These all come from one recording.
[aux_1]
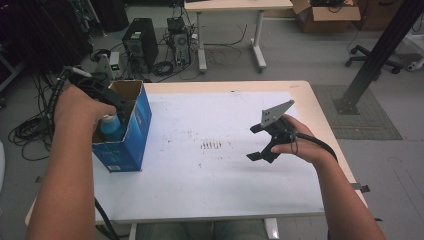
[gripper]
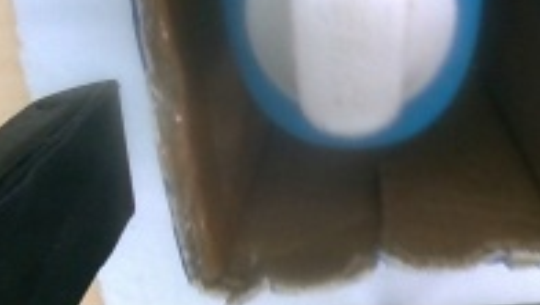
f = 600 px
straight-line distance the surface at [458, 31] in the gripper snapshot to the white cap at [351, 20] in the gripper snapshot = 2.1 centimetres.
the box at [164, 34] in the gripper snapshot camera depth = 13.4 centimetres.
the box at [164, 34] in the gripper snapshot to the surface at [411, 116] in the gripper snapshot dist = 6.4 centimetres.
